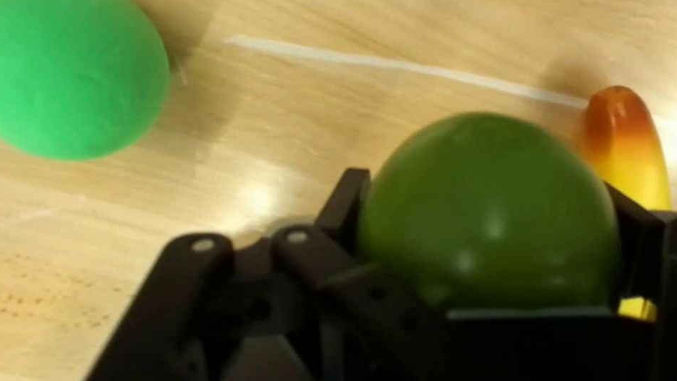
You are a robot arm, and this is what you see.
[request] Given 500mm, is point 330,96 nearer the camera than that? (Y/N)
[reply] Y
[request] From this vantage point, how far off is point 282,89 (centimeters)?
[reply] 20.6cm
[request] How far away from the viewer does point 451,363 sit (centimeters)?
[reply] 7.3cm
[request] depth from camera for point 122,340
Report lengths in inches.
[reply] 3.5in
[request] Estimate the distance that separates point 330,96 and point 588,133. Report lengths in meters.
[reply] 0.097m
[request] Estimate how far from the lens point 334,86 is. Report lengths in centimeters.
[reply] 20.3cm
